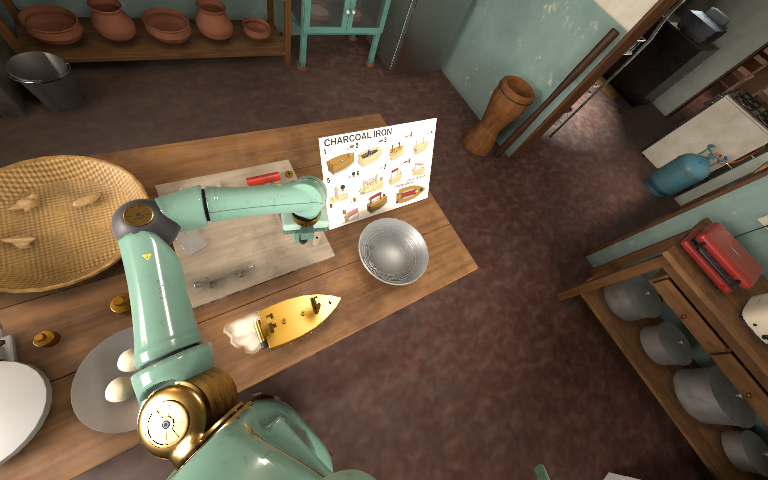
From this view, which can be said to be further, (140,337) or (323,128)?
(323,128)

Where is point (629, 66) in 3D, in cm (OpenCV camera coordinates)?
(331.1, -234.0, 392.8)

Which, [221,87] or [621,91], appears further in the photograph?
[621,91]

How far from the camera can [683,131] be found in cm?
311.9

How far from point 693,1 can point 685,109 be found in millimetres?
1563

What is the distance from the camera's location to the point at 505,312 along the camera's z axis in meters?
1.953

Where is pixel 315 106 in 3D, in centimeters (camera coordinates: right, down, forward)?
(-54.0, -105.3, 229.6)

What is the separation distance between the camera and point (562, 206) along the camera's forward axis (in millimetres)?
2629

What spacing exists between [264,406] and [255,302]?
23.22 inches

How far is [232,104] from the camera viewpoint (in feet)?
6.790

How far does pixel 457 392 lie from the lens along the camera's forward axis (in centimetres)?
162.7

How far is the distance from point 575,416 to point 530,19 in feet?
9.088

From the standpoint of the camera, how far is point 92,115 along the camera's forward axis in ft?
5.687

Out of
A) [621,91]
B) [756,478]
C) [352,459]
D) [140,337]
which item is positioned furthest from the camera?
[621,91]

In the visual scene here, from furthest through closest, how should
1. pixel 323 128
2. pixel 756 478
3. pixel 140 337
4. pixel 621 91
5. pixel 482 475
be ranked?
pixel 621 91 > pixel 756 478 > pixel 482 475 > pixel 323 128 > pixel 140 337

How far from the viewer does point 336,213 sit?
0.947 meters

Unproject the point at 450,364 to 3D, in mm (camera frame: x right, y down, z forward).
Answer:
(385, 721, 1687)

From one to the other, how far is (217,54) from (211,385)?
8.003ft

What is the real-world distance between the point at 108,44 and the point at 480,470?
10.875 feet

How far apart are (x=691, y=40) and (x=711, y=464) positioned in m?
4.382

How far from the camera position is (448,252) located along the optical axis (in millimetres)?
1070

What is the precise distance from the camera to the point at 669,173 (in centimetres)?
298.6

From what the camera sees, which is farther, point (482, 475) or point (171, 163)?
point (482, 475)
